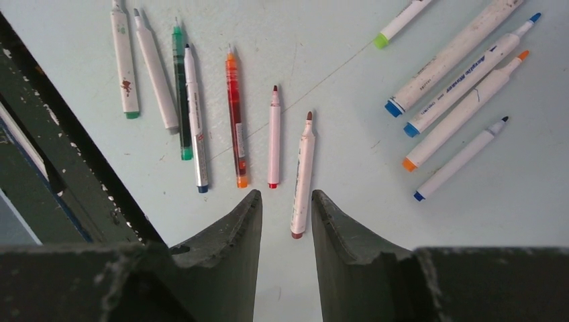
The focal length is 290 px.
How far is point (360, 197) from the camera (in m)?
0.247
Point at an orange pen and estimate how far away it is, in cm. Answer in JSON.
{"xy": [230, 63], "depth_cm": 23.9}
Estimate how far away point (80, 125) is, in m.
0.293
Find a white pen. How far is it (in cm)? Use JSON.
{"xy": [149, 48], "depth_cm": 25.0}
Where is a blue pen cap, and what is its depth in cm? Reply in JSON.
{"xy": [411, 131], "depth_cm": 22.0}
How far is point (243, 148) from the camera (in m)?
0.256
